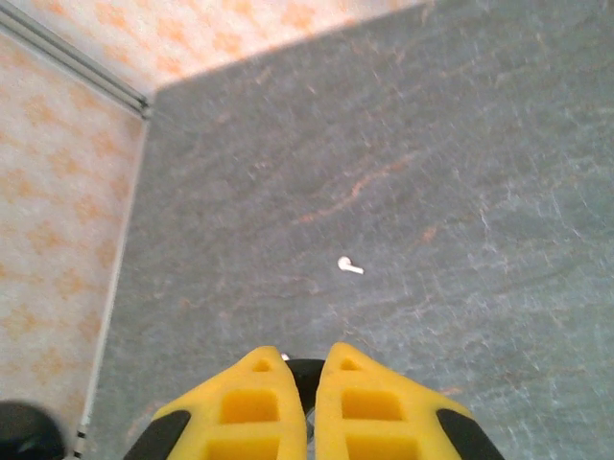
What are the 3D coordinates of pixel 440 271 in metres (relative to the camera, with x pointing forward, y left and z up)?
(0.418, -0.145, -0.050)

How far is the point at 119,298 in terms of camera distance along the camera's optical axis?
65.3 centimetres

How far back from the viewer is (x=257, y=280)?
0.529 m

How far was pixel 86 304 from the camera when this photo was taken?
27.82 inches

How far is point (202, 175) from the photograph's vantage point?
0.640m

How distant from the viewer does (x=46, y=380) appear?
63.5 cm

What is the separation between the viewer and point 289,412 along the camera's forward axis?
0.064 meters

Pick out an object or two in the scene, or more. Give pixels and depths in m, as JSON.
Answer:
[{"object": "white earbud", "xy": [350, 265], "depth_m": 0.469}, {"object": "small black earbud", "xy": [305, 375], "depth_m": 0.077}]

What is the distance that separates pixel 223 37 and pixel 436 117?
0.399 metres

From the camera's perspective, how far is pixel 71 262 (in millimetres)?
687

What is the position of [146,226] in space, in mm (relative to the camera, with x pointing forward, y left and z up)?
(672, 296, 0)

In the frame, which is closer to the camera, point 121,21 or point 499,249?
point 499,249

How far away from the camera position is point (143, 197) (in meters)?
0.699

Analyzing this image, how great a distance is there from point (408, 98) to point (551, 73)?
0.163 m

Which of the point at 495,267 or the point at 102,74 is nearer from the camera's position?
the point at 495,267

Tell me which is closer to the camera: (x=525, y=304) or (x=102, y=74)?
(x=525, y=304)

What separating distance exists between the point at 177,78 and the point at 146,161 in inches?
7.18

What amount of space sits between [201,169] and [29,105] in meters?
0.320
